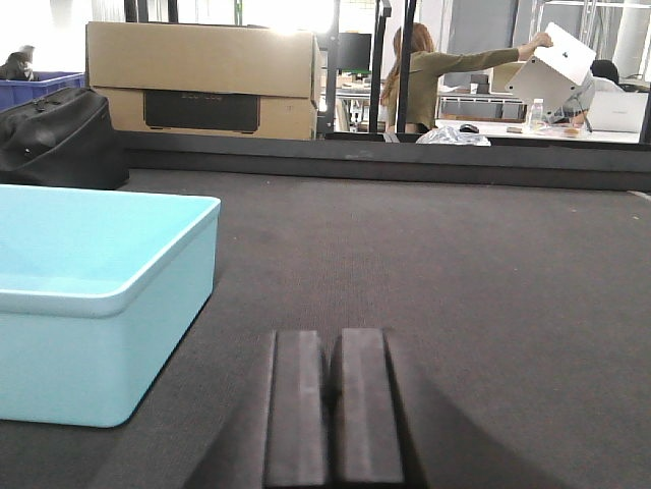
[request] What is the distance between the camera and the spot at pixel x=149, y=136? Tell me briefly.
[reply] Close to 109.9cm.
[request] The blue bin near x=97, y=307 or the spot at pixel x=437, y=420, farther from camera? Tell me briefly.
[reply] The blue bin near x=97, y=307 is further.
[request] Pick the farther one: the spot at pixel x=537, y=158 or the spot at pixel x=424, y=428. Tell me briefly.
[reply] I think the spot at pixel x=537, y=158.
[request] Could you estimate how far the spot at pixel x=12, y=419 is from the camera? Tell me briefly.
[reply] The depth is 34.5cm.
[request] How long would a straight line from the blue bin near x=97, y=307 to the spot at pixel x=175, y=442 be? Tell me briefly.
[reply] Approximately 10.3cm.
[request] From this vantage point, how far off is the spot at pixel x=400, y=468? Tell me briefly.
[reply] I'd say 7.5cm.
